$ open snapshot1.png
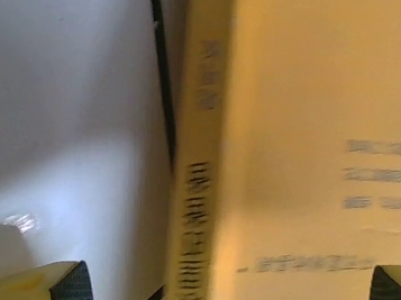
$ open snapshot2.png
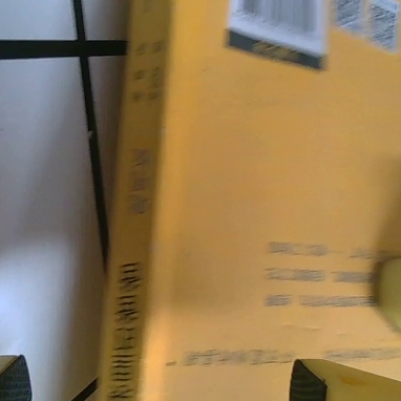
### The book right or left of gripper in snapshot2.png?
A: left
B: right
B

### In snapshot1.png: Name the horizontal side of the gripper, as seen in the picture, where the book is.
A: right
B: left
A

